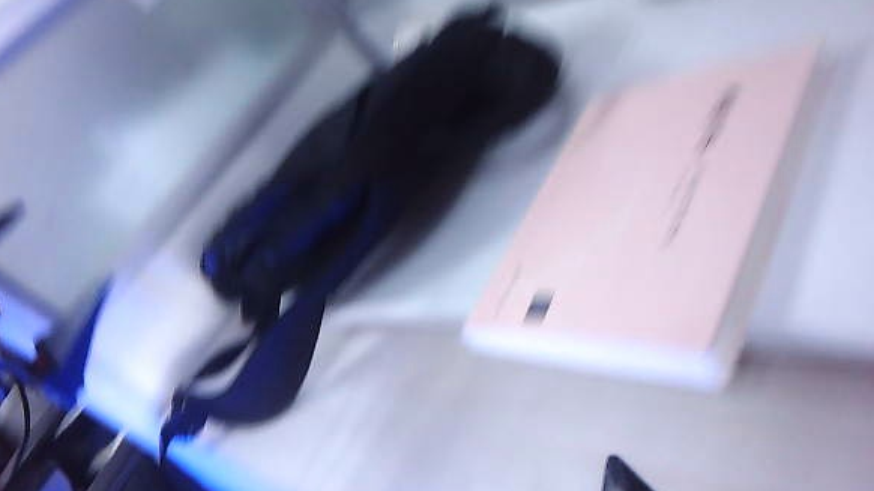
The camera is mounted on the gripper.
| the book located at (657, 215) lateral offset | 0.14m right |
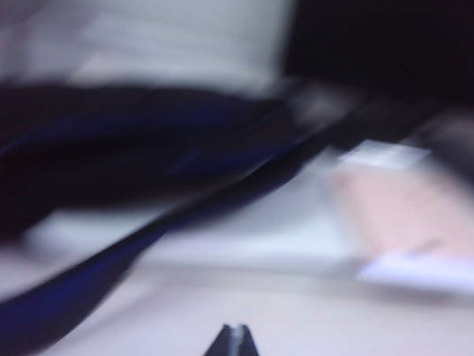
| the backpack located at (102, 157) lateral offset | 0.14m left |
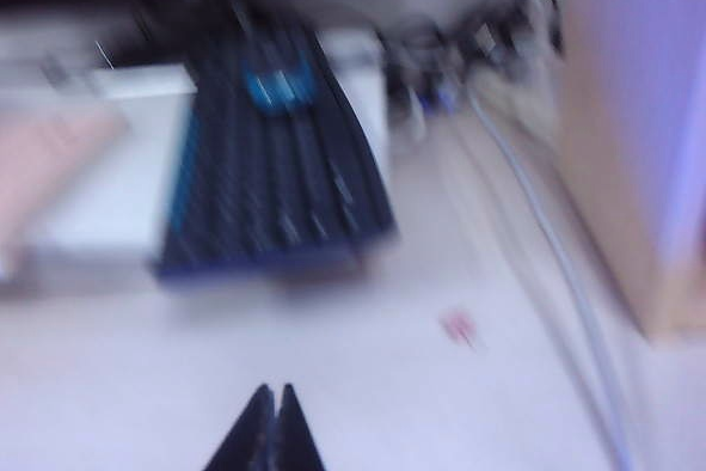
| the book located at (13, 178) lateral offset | 0.26m left |
